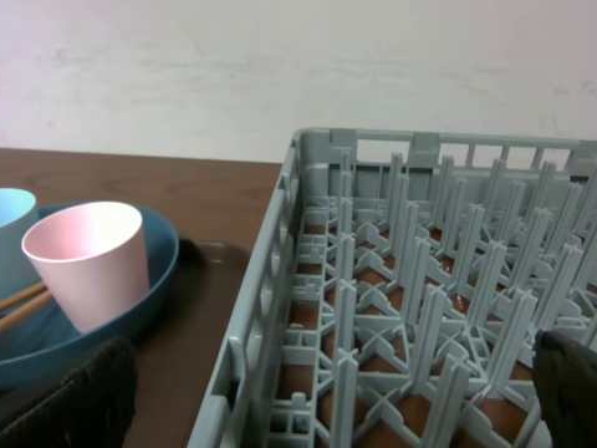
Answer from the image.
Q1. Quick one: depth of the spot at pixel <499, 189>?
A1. ~40.6 centimeters

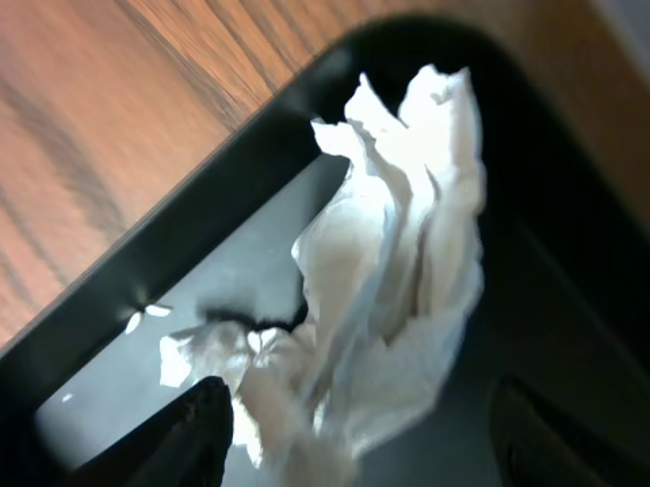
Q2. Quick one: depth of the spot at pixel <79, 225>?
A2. ~13.6 centimeters

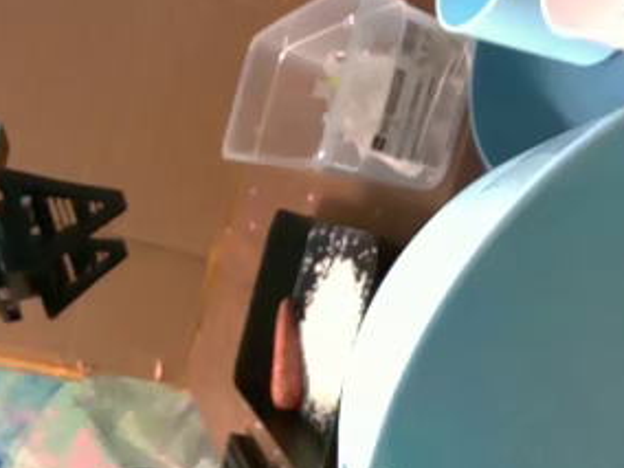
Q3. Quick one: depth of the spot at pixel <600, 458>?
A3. ~13.9 centimeters

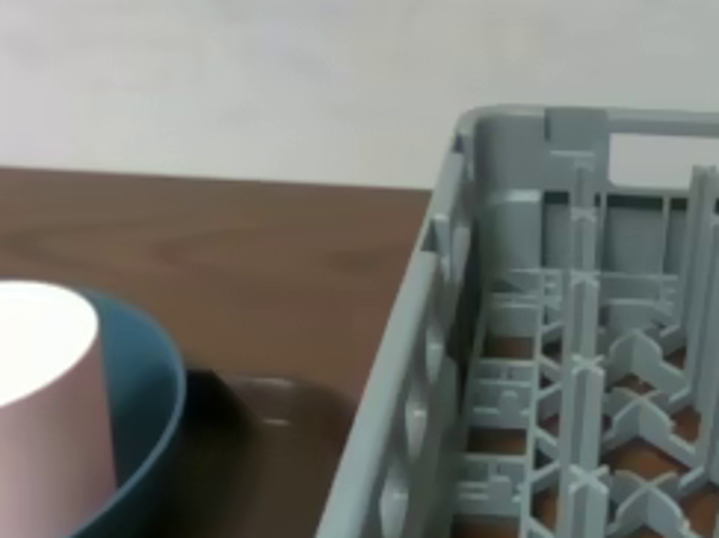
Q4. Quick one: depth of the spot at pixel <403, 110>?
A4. ~59.9 centimeters

